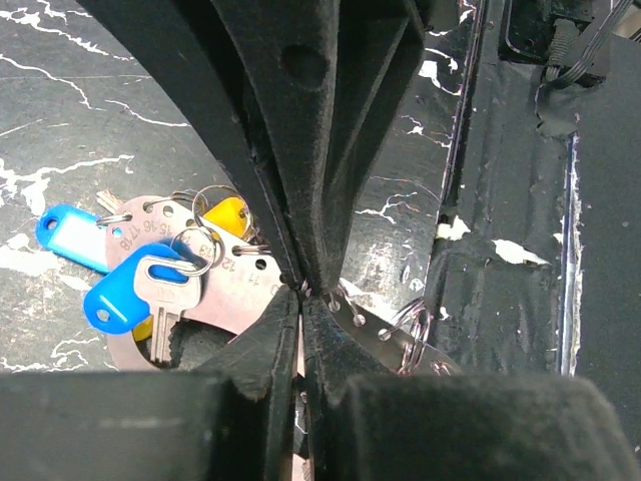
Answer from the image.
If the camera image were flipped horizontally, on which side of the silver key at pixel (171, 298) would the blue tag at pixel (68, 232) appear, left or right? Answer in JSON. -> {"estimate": "right"}
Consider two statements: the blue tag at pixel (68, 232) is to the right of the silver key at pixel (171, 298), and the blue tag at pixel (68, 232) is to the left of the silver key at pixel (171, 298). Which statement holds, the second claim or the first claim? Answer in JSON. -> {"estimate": "the second claim"}
